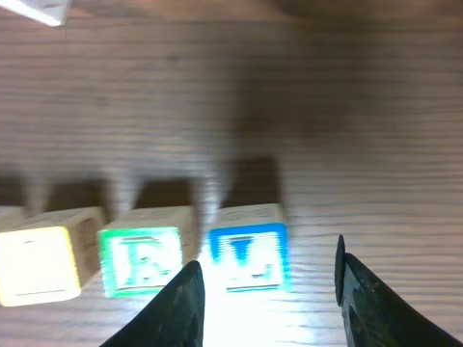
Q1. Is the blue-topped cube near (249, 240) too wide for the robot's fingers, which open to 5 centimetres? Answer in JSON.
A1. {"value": false}

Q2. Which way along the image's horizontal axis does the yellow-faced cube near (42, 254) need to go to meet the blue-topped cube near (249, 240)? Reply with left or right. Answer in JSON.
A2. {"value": "right"}

